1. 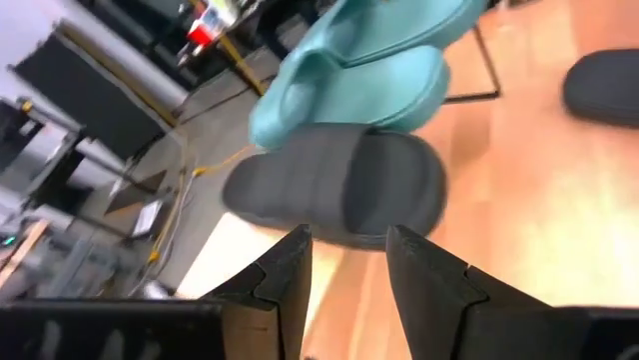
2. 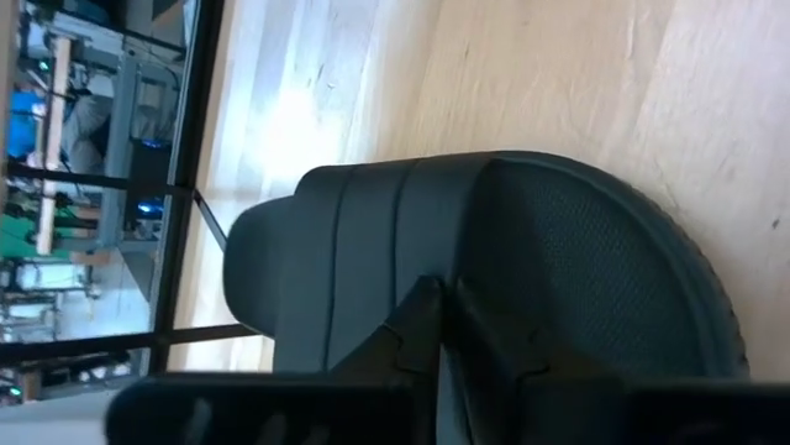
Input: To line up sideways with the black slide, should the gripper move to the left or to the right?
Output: Right
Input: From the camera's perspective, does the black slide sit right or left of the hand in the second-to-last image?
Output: Right
